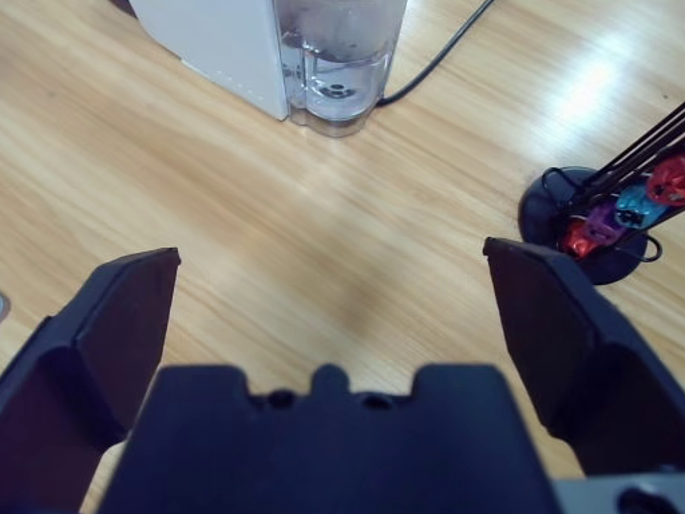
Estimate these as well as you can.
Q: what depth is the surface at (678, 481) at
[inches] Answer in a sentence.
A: The surface at (678, 481) appears at a camera distance of 1.9 inches.
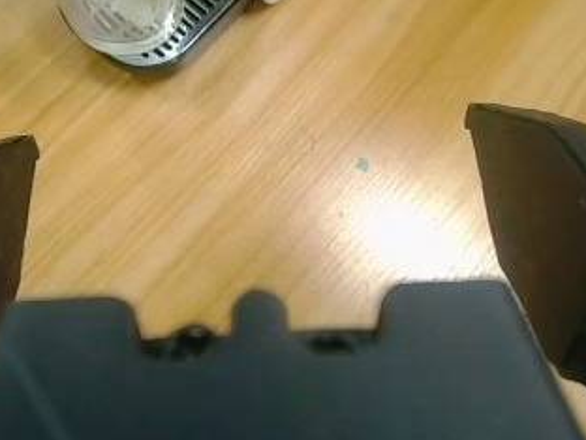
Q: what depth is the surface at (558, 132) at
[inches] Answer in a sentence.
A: The surface at (558, 132) appears at a camera distance of 3.7 inches.
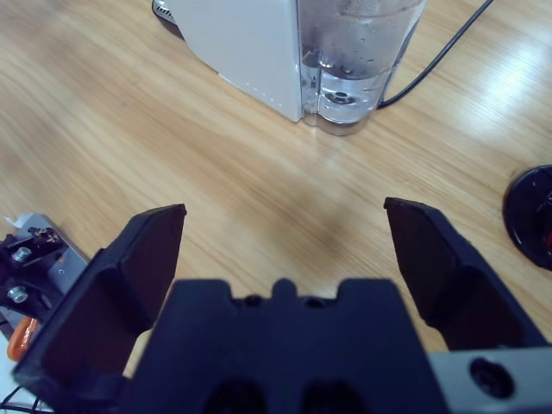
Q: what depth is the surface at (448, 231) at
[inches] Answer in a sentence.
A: The surface at (448, 231) appears at a camera distance of 3.2 inches.
